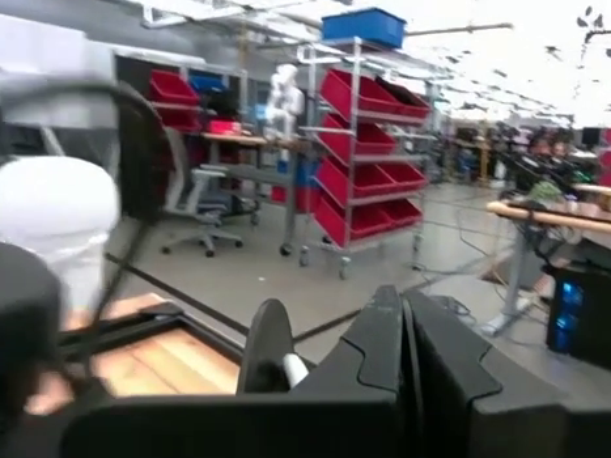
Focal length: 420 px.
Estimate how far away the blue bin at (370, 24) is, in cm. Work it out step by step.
True span ≈ 60.6 cm
Edges: (322, 20), (404, 30)
Span in pixels = √((404 - 322)² + (30 - 20)²) = 83 px
Depth = focal length · true span / span in pixels = 420 · 60.6 / 83 = 306.7 cm
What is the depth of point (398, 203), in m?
3.838
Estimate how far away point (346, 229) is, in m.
3.253
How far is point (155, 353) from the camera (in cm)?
67.6
